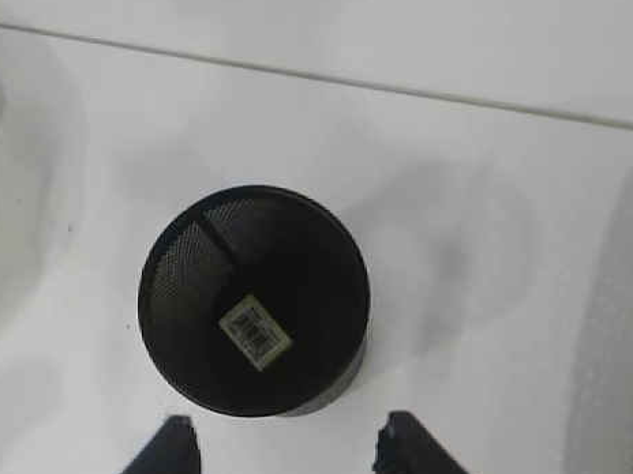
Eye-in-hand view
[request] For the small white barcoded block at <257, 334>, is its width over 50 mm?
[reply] Nope
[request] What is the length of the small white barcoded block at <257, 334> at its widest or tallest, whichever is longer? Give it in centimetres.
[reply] Approx. 3 cm
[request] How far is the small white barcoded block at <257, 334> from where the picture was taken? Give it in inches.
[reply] Approx. 13 in
